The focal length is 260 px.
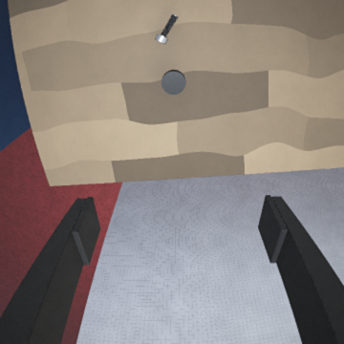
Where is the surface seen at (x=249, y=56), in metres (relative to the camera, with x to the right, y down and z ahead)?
(0.100, -0.150, 0.298)

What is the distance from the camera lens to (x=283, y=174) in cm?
91.7

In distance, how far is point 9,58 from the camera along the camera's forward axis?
636mm

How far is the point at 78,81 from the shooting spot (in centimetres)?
31.8

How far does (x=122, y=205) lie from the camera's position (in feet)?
2.75

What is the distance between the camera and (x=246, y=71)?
0.31 m

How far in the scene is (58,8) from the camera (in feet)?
0.87

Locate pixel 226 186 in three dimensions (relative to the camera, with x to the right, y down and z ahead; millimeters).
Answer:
(189, 52, 882)

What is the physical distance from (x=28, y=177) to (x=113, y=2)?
145.9 cm

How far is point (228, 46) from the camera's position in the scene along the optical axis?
29.3cm

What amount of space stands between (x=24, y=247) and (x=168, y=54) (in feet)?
6.73

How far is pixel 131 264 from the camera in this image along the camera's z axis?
613 mm

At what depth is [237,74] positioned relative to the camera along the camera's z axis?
31.1 centimetres

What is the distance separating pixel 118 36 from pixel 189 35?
8.9cm

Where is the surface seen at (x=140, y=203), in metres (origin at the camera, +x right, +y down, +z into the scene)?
(-0.103, 0.103, 0.841)
